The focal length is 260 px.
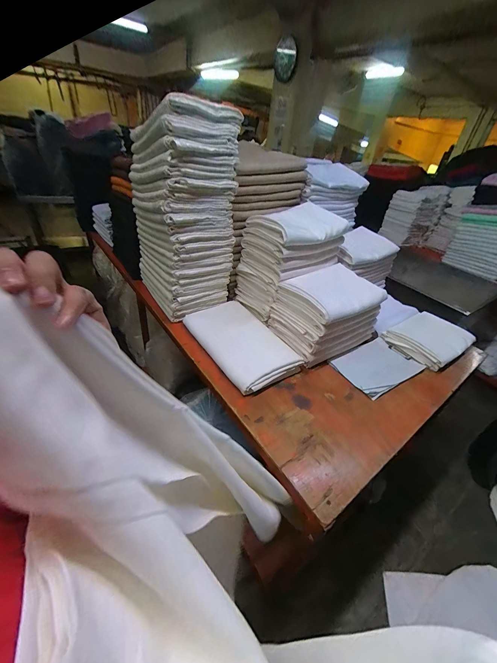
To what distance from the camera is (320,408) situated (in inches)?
32.82

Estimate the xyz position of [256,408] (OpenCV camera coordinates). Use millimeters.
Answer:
(25, 234, 804)

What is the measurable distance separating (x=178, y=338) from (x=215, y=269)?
1.044ft

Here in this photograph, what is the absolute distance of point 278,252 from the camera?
983 millimetres

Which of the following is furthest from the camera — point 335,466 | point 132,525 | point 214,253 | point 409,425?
point 214,253

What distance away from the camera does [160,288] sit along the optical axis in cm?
111.0

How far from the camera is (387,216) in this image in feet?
8.09

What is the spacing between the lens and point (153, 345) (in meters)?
1.44

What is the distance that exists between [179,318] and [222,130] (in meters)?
0.67

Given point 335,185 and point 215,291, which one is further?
point 335,185

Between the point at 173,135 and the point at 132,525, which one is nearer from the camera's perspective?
the point at 132,525

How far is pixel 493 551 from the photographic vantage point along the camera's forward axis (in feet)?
4.27

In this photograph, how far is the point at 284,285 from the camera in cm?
102.3

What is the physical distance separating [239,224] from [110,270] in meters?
1.25

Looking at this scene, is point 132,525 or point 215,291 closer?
point 132,525

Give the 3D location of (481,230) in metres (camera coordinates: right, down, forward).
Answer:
(1.839, -0.794, 2.089)

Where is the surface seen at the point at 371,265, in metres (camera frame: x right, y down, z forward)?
(0.604, -0.326, 1.299)

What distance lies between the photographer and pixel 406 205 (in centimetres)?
236.1

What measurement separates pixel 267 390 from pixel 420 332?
0.83 metres

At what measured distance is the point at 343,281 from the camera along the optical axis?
1.10 meters

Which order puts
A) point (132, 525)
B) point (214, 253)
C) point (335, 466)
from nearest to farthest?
point (132, 525) → point (335, 466) → point (214, 253)

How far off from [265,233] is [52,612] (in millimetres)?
1049

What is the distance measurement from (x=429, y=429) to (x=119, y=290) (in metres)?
2.24
